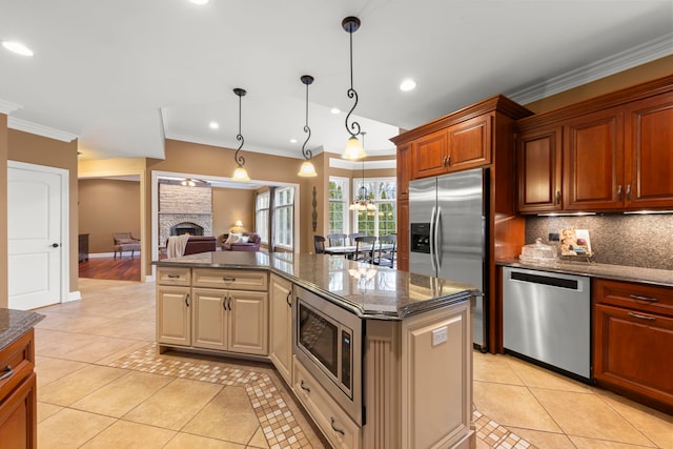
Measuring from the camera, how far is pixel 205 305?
2.46m

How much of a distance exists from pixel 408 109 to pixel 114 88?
337 centimetres

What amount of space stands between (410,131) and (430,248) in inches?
56.5

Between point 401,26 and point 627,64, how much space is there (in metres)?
2.04

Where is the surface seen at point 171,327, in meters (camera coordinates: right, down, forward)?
(-1.50, 0.94, 2.56)

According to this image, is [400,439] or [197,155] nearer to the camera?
[400,439]

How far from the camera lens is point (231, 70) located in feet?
8.98

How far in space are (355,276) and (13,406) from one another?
5.03 feet

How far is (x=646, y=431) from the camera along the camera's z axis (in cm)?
169

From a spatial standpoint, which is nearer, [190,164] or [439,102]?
[439,102]

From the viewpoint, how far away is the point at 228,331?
2.40 m

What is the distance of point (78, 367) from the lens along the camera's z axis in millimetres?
2426

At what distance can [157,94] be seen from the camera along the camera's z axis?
3223mm

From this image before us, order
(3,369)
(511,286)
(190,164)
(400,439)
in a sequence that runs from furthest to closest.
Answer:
1. (190,164)
2. (511,286)
3. (400,439)
4. (3,369)

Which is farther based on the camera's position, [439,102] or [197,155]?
[197,155]

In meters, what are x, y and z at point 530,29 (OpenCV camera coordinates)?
(1.46, -1.46, 2.12)

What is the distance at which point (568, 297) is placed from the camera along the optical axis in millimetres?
2207

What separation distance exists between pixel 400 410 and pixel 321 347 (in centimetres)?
55

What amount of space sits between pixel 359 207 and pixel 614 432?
5.05 metres

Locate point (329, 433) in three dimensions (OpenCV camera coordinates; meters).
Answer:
(-0.04, 1.09, 1.47)

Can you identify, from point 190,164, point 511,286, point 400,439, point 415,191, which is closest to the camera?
point 400,439

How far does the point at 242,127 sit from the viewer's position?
5.46 meters

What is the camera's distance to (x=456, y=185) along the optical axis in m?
2.86
